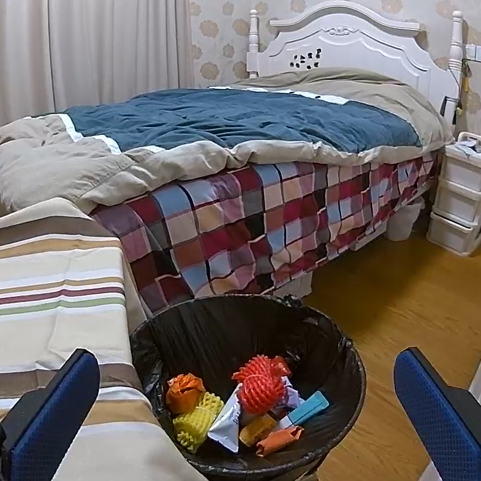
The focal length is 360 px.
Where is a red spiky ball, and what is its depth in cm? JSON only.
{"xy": [261, 393], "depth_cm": 40.4}
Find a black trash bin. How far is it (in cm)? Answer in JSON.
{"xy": [205, 338], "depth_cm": 47.0}
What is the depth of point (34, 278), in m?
0.387
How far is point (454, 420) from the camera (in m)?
0.070
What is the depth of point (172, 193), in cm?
67.9
